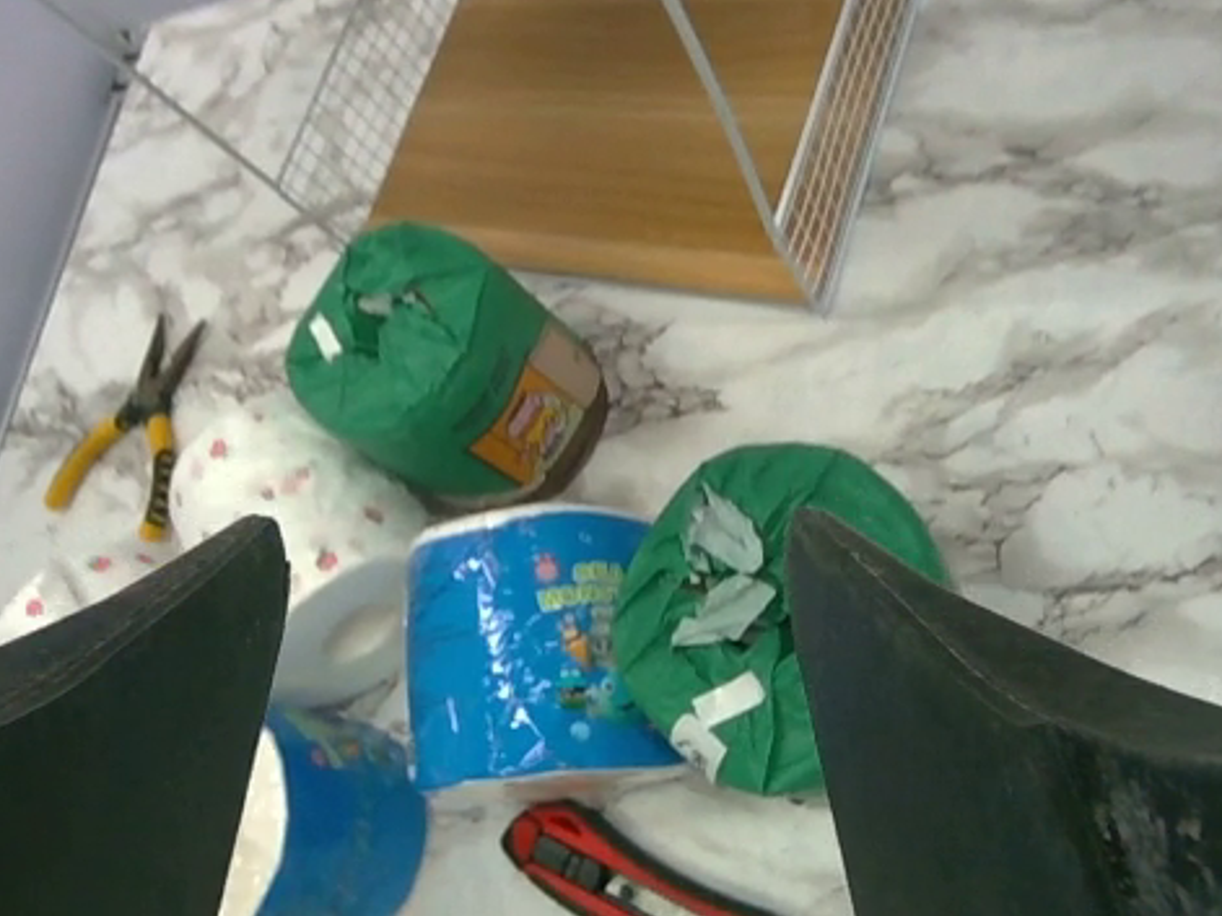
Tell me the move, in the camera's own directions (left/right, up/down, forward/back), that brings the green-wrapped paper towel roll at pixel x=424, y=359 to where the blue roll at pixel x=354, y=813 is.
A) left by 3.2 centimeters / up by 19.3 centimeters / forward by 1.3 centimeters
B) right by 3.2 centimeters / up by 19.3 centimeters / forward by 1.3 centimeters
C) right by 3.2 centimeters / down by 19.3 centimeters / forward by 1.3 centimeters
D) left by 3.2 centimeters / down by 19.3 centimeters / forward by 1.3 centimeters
D)
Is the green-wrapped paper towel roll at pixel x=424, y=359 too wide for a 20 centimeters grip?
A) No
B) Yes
A)
